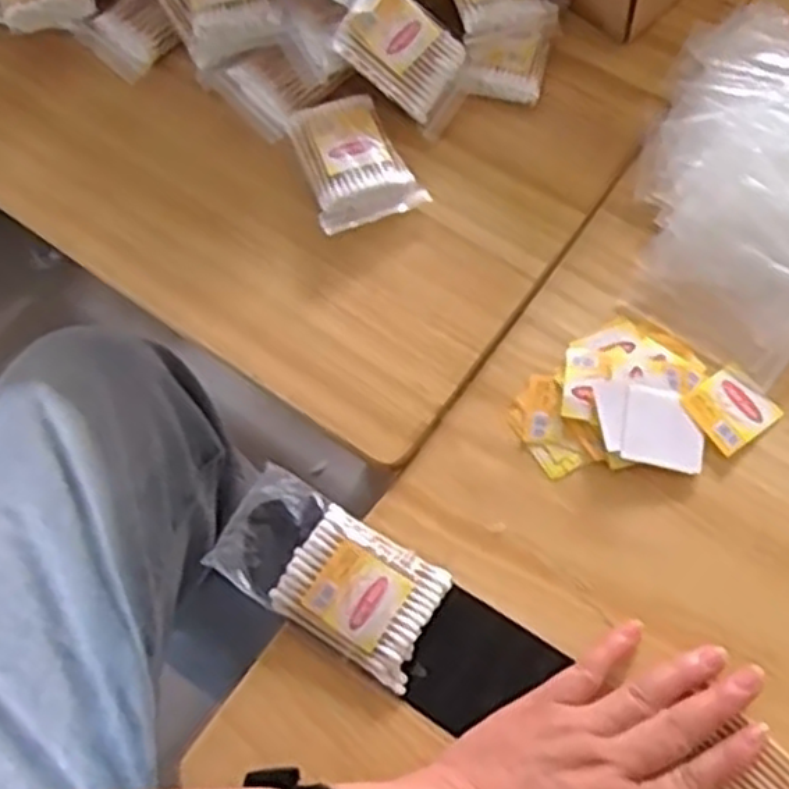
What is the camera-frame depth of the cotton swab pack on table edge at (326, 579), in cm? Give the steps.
Opposite edges: (231, 514), (422, 635)
Real size across the view ≈ 11.5 cm
Size in pixels = √((422 − 231)² + (635 − 514)²) = 226 px
Focal length ≈ 930 px
Distance from the camera = focal length × real size / size in pixels = 930 × 11.5 / 226 = 47.3 cm
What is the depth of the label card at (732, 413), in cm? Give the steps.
Opposite edges: (704, 378), (755, 440)
Real size across the view ≈ 4.3 cm
Size in pixels = √((755 − 704)² + (440 − 378)²) = 80 px
Distance from the camera = focal length × real size / size in pixels = 930 × 4.3 / 80 = 50.0 cm
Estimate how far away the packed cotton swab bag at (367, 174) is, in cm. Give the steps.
Opposite edges: (336, 99), (378, 221)
Real size across the view ≈ 7.8 cm
Size in pixels = √((378 − 336)² + (221 − 99)²) = 129 px
Distance from the camera = focal length × real size / size in pixels = 930 × 7.8 / 129 = 56.2 cm
